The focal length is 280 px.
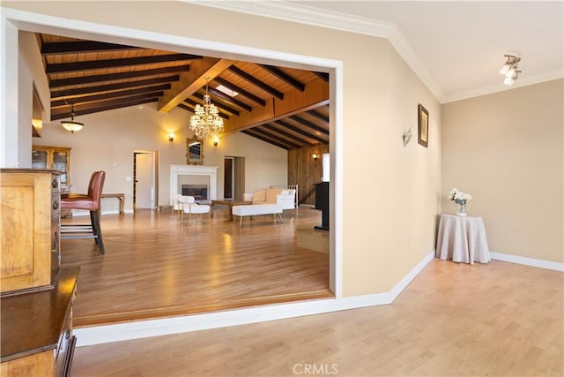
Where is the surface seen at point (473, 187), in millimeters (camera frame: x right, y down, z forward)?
(2974, -14, 4297)

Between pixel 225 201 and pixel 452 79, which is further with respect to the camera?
pixel 225 201

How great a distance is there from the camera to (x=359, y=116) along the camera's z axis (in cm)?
248

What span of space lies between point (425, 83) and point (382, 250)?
2487 millimetres

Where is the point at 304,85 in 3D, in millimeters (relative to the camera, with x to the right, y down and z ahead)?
(515, -2365, 6352)

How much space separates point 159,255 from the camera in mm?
3734

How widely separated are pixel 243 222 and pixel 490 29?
226 inches

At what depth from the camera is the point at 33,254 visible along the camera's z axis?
1132 mm

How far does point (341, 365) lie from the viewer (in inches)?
65.5

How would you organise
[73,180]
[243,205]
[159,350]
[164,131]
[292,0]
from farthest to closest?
[164,131] → [73,180] → [243,205] → [292,0] → [159,350]

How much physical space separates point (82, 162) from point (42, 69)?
4.98m

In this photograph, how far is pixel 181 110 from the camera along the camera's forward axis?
33.5 ft

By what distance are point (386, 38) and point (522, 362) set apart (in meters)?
2.66

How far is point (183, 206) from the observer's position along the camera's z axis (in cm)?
691

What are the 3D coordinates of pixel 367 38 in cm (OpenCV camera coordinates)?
(78, -136, 251)

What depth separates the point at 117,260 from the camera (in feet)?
11.3

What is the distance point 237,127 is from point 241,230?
5.00 m

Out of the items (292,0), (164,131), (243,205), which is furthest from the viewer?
(164,131)

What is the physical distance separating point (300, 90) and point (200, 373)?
595 centimetres

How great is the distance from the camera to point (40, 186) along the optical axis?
3.71 feet

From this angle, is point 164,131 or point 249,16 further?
point 164,131

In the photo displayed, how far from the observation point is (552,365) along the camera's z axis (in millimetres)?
1703
